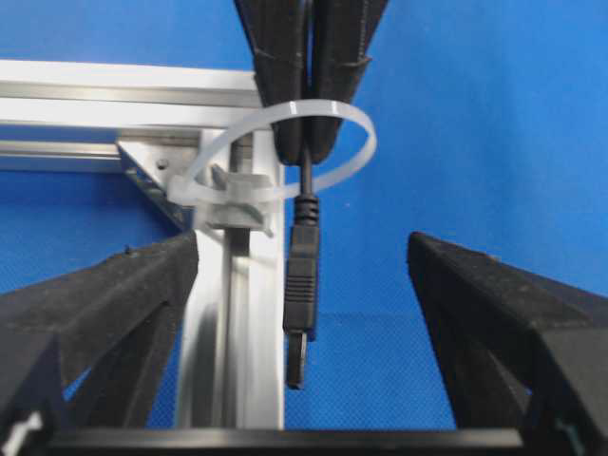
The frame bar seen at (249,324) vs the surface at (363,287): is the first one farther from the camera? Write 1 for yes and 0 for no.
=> 0
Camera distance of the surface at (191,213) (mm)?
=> 195
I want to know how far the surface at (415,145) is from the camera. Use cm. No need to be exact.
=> 25
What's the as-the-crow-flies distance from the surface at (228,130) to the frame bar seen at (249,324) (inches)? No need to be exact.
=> 2
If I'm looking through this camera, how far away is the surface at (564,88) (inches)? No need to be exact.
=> 11
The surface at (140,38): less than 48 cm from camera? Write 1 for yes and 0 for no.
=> 1
